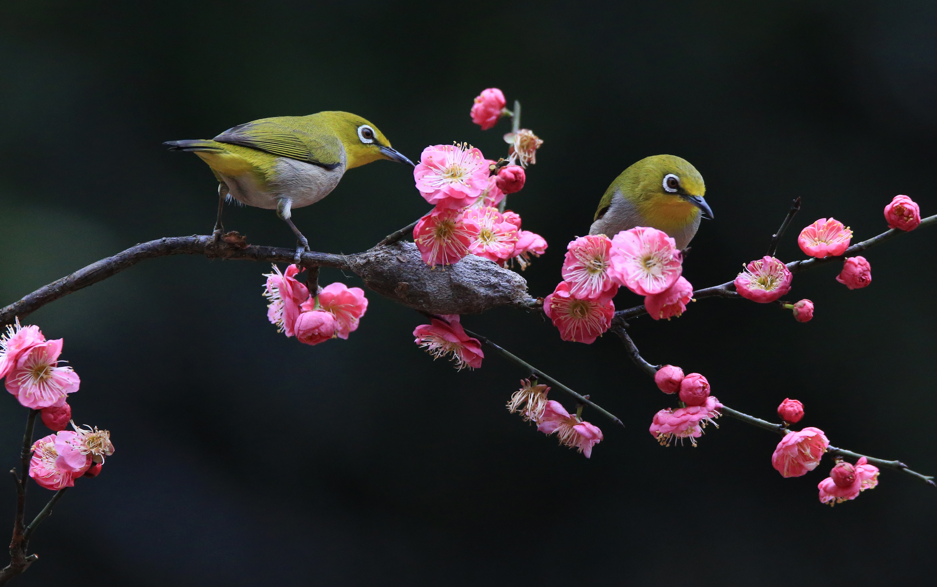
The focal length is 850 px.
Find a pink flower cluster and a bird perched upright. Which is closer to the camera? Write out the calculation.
Pink flower cluster: pixel (611, 273), depth ≈ 30.1 cm
Bird perched upright: pixel (289, 160), depth ≈ 39.1 cm
Compare the depths: 30.1 < 39.1
Closer to the camera: pink flower cluster
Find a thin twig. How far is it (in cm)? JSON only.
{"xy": [546, 378], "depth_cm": 35.6}
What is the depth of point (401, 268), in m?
0.339
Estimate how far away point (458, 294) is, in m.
0.338
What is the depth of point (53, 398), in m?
0.331
